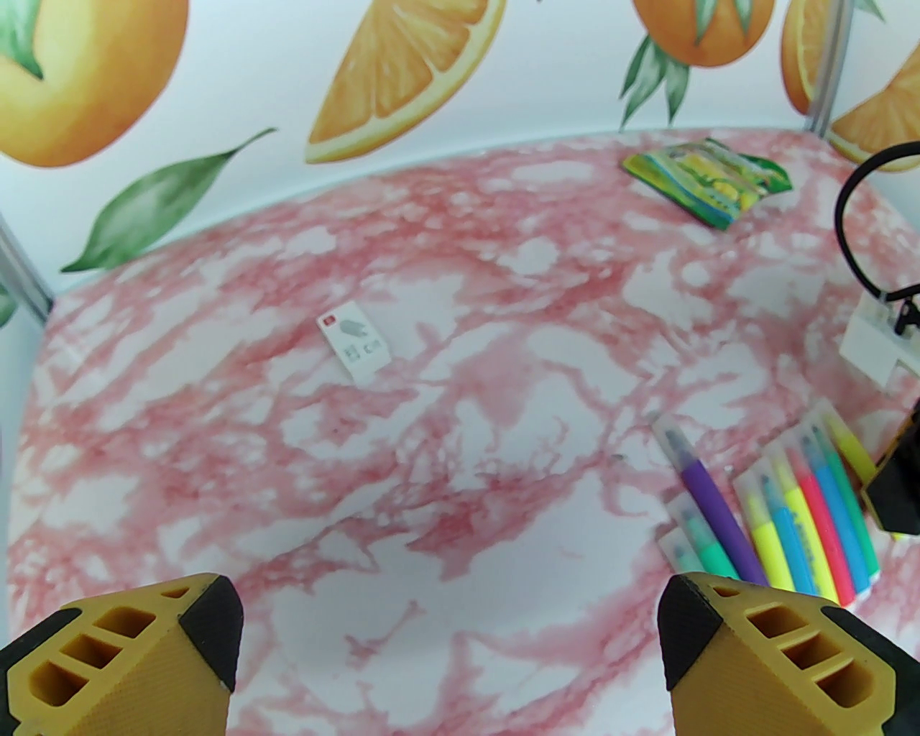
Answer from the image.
[request] Using clock directions with 12 straight ahead, is the yellow pen near (762, 527) nearer 3 o'clock or 9 o'clock for someone in front of the camera facing it?
(A) 3 o'clock
(B) 9 o'clock
[reply] (B) 9 o'clock
[request] If a loop walks image rows from top to bottom, which of the yellow pen near (762, 527) or the green snack packet near (716, 182) does it hit first?
(A) the green snack packet
(B) the yellow pen
[reply] (A) the green snack packet
[request] Suppose a sheet of paper hides the photo's left half. Would most of the green snack packet near (716, 182) be hidden?
(A) no
(B) yes
[reply] (A) no
[request] Which side of the image centre has room free of the green snack packet near (716, 182), right or left?
(A) left
(B) right
[reply] (A) left
[request] In the camera image, which side of the yellow pen near (762, 527), left or right, is the one nearer the gripper?
(A) right
(B) left
[reply] (B) left
[request] Tearing strips off a print of this image starting at its top, which of the green pen near (685, 512) or the small white card near (356, 341) is torn away first?
(A) the green pen
(B) the small white card
[reply] (B) the small white card
